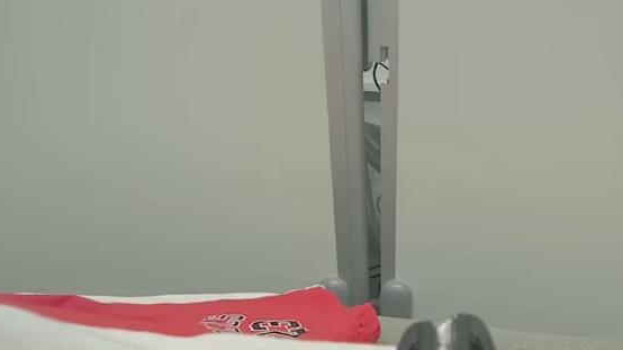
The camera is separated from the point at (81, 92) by 70.5 centimeters.
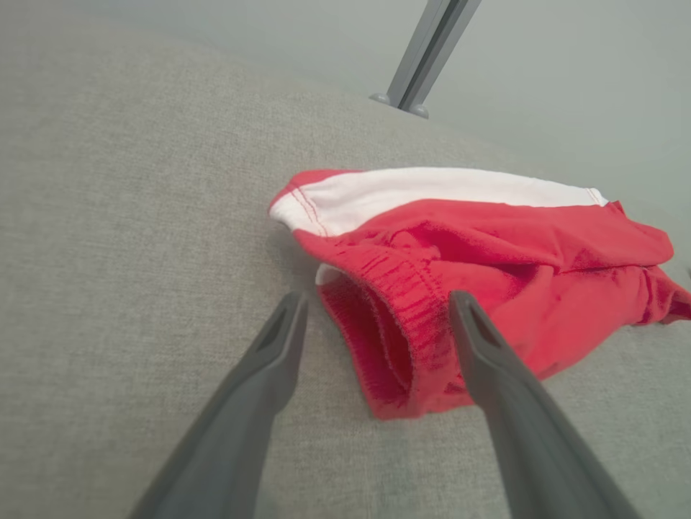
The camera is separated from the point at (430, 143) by 29.3 centimeters.
